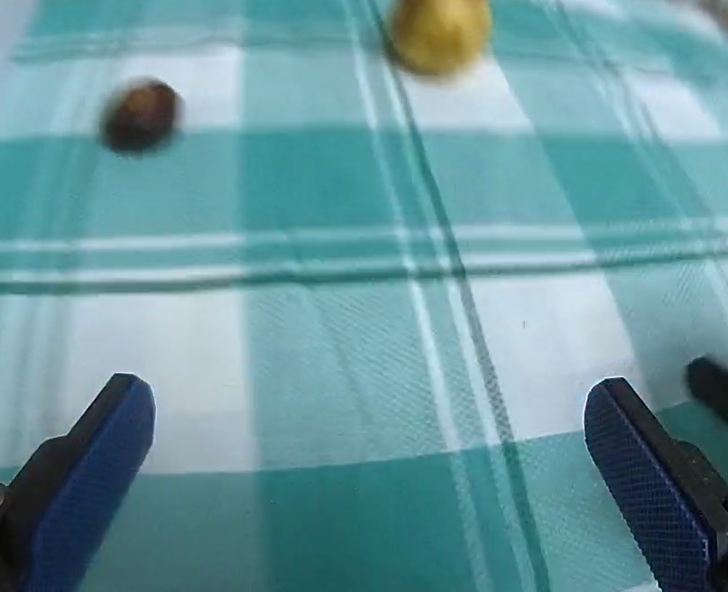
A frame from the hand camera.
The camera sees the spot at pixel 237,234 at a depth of 24 cm.
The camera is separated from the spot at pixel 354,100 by 30 cm.
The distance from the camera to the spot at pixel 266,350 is 21 cm.
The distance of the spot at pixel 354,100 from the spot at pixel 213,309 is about 15 cm.
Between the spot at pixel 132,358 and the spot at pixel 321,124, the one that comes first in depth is the spot at pixel 132,358.
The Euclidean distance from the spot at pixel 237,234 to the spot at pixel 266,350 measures 6 cm.
